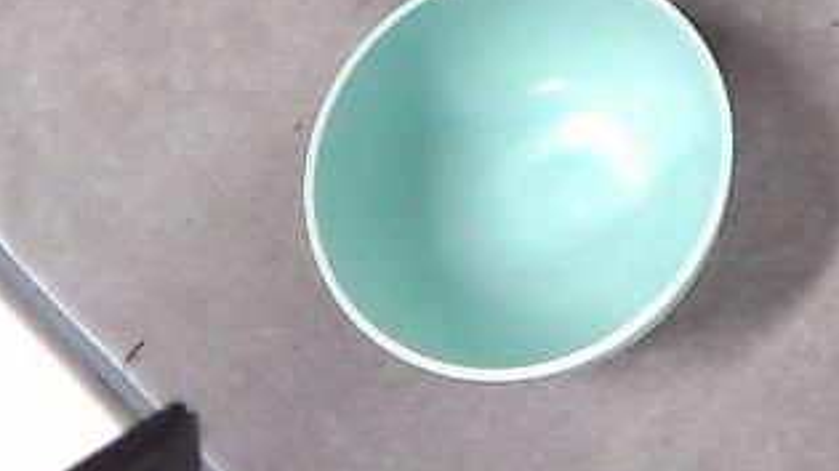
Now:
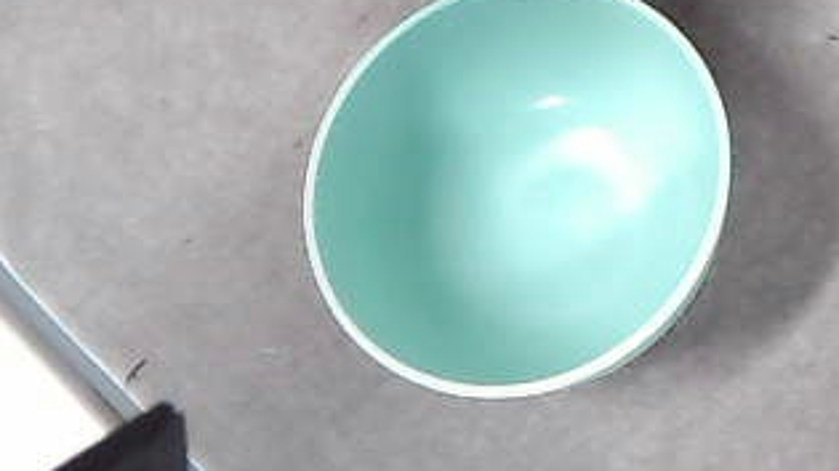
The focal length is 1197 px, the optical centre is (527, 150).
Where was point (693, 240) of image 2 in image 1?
[695, 225]
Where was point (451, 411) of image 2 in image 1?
[450, 394]
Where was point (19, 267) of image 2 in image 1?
[19, 247]
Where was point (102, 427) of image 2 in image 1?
[101, 407]
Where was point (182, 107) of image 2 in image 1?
[182, 89]
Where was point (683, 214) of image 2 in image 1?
[684, 199]
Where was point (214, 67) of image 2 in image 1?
[214, 49]
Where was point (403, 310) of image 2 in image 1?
[403, 292]
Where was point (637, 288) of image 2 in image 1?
[638, 273]
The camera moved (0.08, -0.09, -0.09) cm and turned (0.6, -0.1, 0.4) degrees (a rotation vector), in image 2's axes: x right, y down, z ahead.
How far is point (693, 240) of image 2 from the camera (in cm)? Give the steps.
Same point in image 1: (695, 225)
Lens distortion: small
Corrected for the turn = (695, 225) rotated by (-0.6, 0.1, -0.4) degrees = (698, 236)
Parallax in x = 698 − 693 = 5 px, too small to triangulate
Estimated depth ≈ 33.5 cm
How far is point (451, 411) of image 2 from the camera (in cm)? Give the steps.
Same point in image 1: (450, 394)
Lens distortion: small
Corrected for the turn = (450, 394) rotated by (-0.6, 0.1, -0.4) degrees = (454, 408)
Parallax in x = 454 − 451 = 3 px, too small to triangulate
Estimated depth ≈ 36.4 cm
